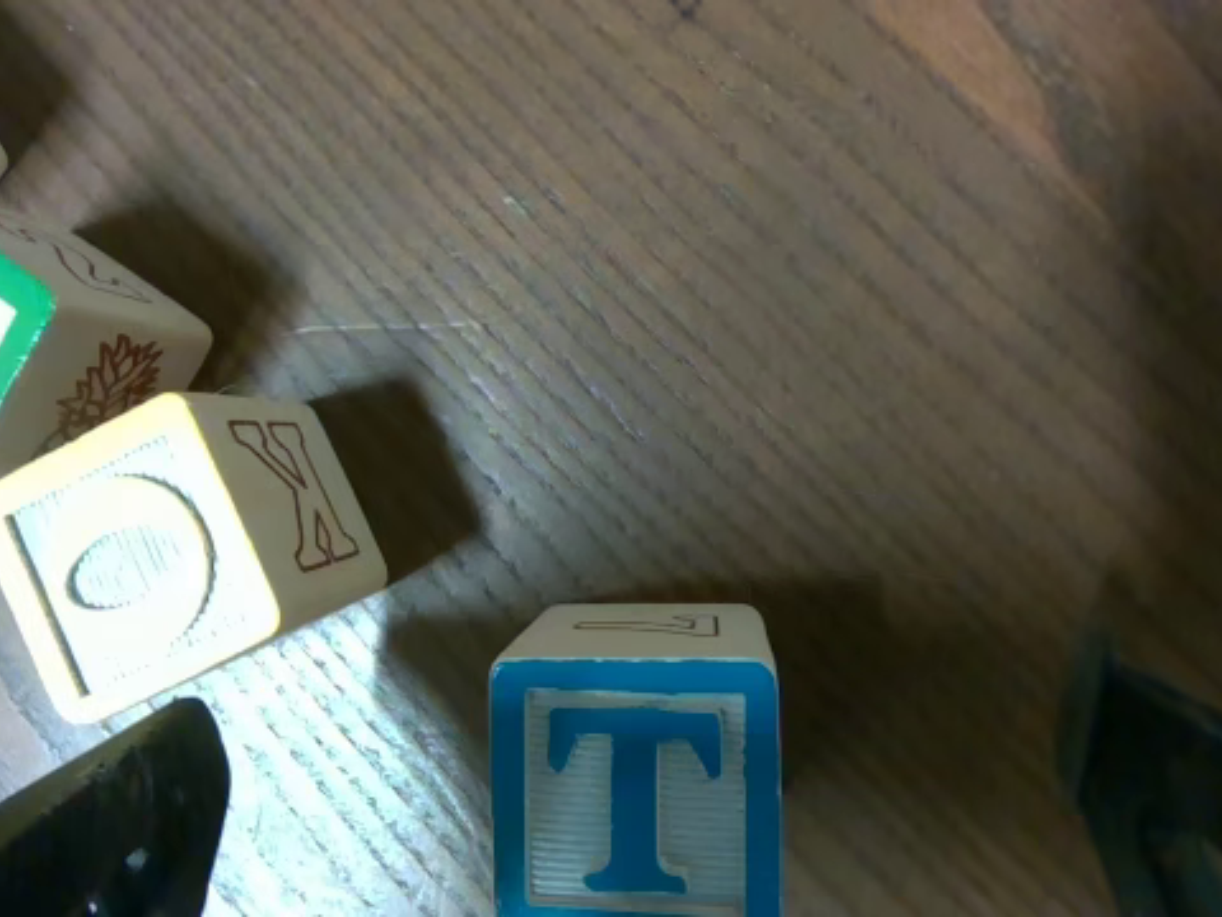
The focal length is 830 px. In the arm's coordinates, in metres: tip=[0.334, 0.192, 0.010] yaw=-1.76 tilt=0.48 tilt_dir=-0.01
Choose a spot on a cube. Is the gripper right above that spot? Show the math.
Cube: at (635, 686)
Where the gripper would land: (621, 757)
Gap right in the picture: about 0.002 m
Gap up in the picture: about 0.011 m
Picture right, in the arm's axes = (cos(yaw), sin(yaw)) = (cos(-1.76), sin(-1.76)) = (-0.188, -0.982)
Picture up, in the arm's axes = (-sin(yaw), cos(yaw)) = (0.982, -0.188)
Move = gap right * picture right + gap up * picture up = 0.002 * (-0.188, -0.982) + 0.011 * (0.982, -0.188) = (0.010, -0.004) m
New position = tip + move = (0.334, 0.192) + (0.010, -0.004) = (0.344, 0.188) m
Length of the move = sqrt(0.010^2 + (-0.004)^2) = 0.011 m
Lined up (within 0.02 m)? 0.011 < 0.02, so yes
